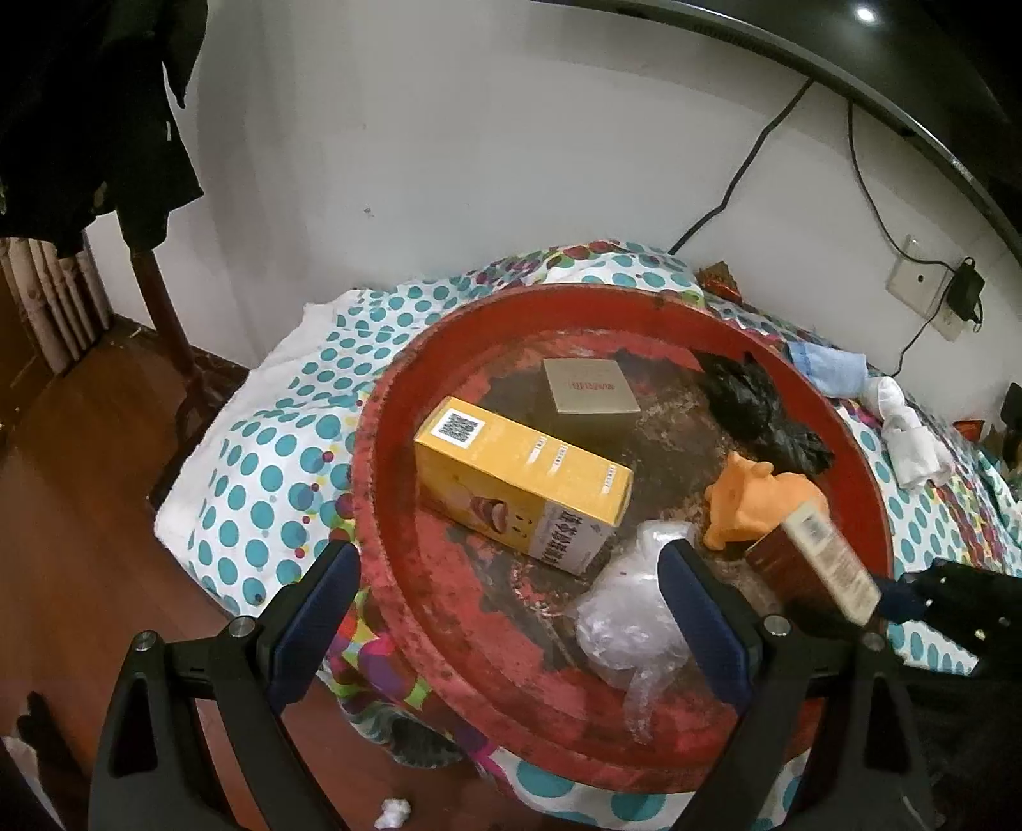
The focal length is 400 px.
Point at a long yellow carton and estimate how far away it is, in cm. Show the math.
Position in the image: (527, 489)
Edges: (414, 444), (616, 527)
Span in pixels = sqrt((616 - 414)**2 + (527 - 444)**2) = 218 px
Physical span ~ 8.5 cm
Distance from the camera = focal length * physical span / span in pixels = 400 * 8.5 / 218 = 15.6 cm
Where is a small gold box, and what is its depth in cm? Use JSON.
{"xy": [587, 402], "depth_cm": 19.0}
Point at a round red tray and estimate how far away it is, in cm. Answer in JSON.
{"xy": [470, 610], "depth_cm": 15.9}
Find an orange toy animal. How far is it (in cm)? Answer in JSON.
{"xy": [750, 500], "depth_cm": 16.4}
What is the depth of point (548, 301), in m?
0.288
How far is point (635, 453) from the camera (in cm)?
22.9
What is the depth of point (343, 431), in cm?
33.8
